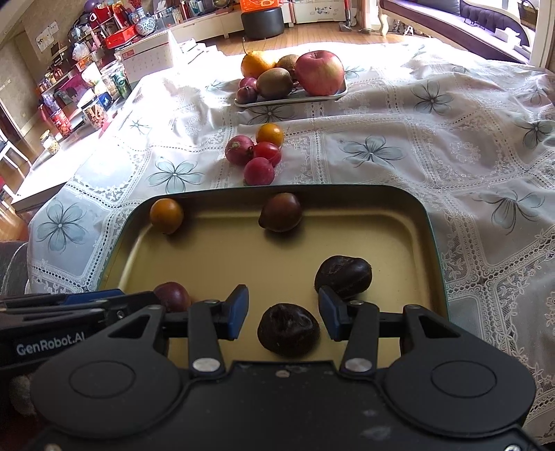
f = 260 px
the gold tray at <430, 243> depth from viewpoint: 18.6 centimeters
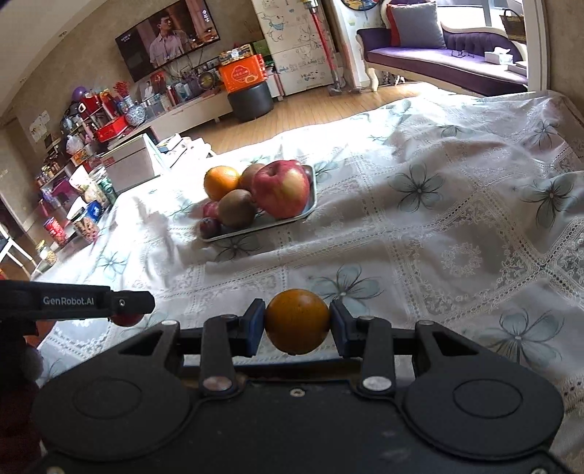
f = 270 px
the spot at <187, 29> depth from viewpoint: 223.6 centimeters
